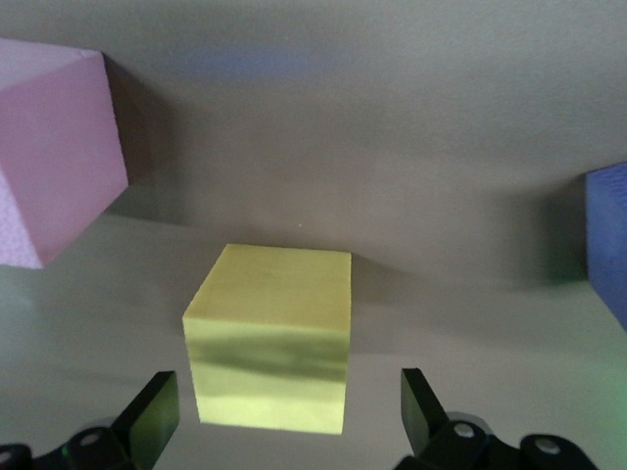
Give me the depth of pixel 414,147. (Unit: inches) Leave out the unit. 6.0
Pixel 455,35 and the yellow block located at 269,338: distance? (Unit: inches) Leave out the unit. 4.9
Of the yellow block located at 269,338 and pixel 168,142, is the latter farther from the camera? Write 1 for yes and 0 for no. 1
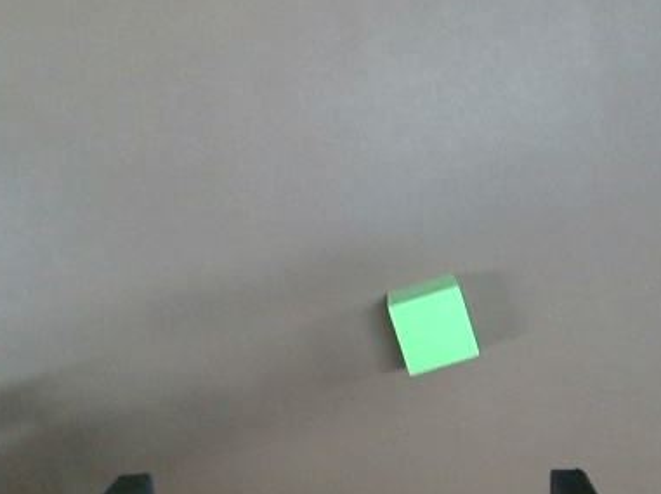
Give me the depth of pixel 646,247. (Unit: inches) Leave out the unit. 22.7
Pixel 92,59 and pixel 646,247: distance? (Unit: inches) Leave out the unit. 20.2
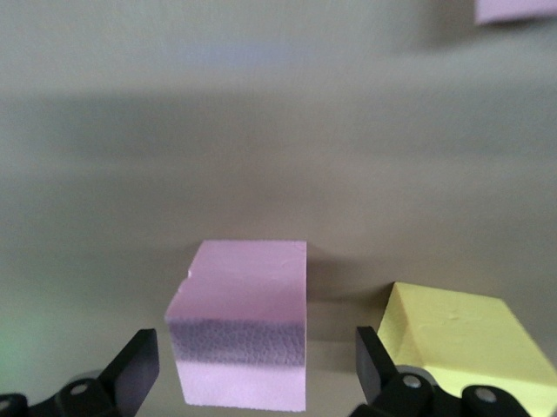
Give me the depth of the pink block located at 241,324. (Unit: inches) Leave out the unit. 5.4
The pink block located at 241,324 and pixel 503,189: distance? (Unit: inches) Leave out the unit. 5.6
